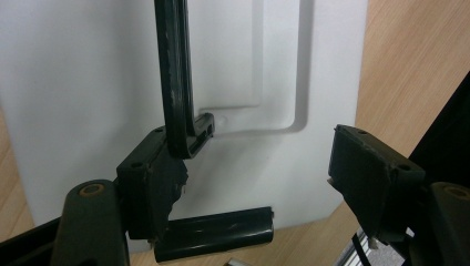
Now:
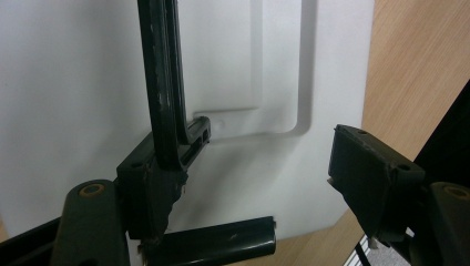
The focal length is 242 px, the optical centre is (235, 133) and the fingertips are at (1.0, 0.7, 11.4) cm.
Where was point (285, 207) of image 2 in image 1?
[283, 199]
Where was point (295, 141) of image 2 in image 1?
[292, 137]
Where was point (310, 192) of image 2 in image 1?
[307, 185]
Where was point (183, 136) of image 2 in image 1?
[191, 128]
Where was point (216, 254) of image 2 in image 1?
[218, 240]
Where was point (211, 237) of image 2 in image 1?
[212, 225]
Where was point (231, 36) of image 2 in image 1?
[233, 38]
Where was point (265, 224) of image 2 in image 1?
[263, 214]
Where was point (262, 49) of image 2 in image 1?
[262, 51]
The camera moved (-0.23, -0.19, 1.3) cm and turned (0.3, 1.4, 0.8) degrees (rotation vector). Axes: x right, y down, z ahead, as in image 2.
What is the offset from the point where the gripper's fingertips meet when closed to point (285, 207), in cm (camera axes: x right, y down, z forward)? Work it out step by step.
Match in image 1: (283, 199)
Lens distortion: small
Without the rotation = (283, 199) rotated by (-0.3, -1.4, -0.8) degrees = (278, 199)
Disparity in y = 199 - 207 = -8 px, too small to triangulate
Depth by eye ≈ 16.0 cm
Right of the camera = (x - centre x) × depth / focal length = (285 - 235) × 16.0 / 242 = 3.3 cm
Down from the camera = (y - centre y) × depth / focal length = (207 - 133) × 16.0 / 242 = 4.9 cm
From the fingertips = (right, down, depth) - fingertips = (3.3, 4.9, 16.0) - (1.0, 0.7, 11.4) = (2.3, 4.2, 4.6) cm
Between the fingers? no
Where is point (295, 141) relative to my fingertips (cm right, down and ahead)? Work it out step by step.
Match in image 1: (292, 137)
Lens distortion: small
Without the rotation = (292, 137) rotated by (-0.3, -1.4, -0.8) degrees = (286, 137)
Disparity in x = 286 - 295 = -9 px, too small to triangulate
Depth by eye ≈ 15.1 cm
Right of the camera = (x - centre x) × depth / focal length = (295 - 235) × 15.1 / 242 = 3.7 cm
Down from the camera = (y - centre y) × depth / focal length = (141 - 133) × 15.1 / 242 = 0.5 cm
From the fingertips = (right, down, depth) - fingertips = (3.7, 0.5, 15.1) - (1.0, 0.7, 11.4) = (2.7, -0.2, 3.7) cm
Between the fingers? no
